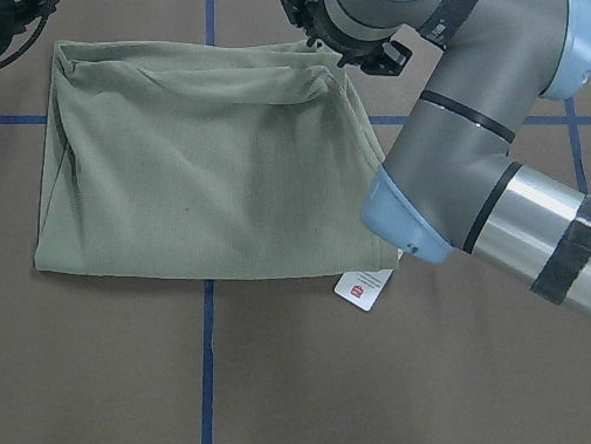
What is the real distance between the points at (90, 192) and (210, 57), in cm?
20.6
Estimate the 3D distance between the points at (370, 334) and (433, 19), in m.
0.351
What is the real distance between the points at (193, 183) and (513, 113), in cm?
35.8
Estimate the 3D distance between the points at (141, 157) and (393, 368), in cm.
33.2
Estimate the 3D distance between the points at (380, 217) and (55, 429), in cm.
39.0
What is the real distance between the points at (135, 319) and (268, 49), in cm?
33.2
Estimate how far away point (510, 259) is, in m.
0.570
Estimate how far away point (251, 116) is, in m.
0.883
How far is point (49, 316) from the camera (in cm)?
82.0
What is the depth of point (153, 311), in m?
0.822
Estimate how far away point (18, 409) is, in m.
0.788
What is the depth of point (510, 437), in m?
0.785
